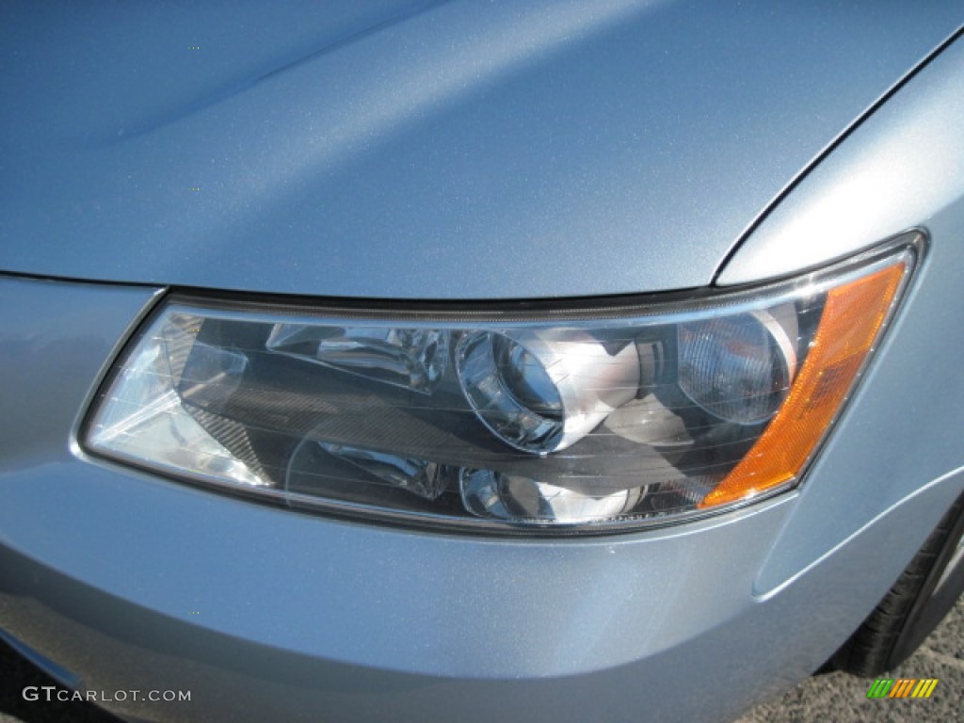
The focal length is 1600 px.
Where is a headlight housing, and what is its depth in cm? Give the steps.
Location: (505, 401)
Edges: (88, 425), (851, 384)
Size in the image = √((851 − 88)² + (425 − 384)²) = 764 px
Actual size ≈ 51.8 cm
Depth = focal length × actual size ÷ size in the image = 1600 × 51.8 ÷ 764 = 108.5 cm
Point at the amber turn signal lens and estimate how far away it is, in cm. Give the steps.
Location: (816, 388)
Edges: (728, 504), (901, 260)
Size in the image = √((901 − 728)² + (504 − 260)²) = 299 px
Actual size ≈ 20.2 cm
Depth = focal length × actual size ÷ size in the image = 1600 × 20.2 ÷ 299 = 108.1 cm
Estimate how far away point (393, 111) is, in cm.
114.3
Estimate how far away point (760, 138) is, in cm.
108.8
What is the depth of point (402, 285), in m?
1.068
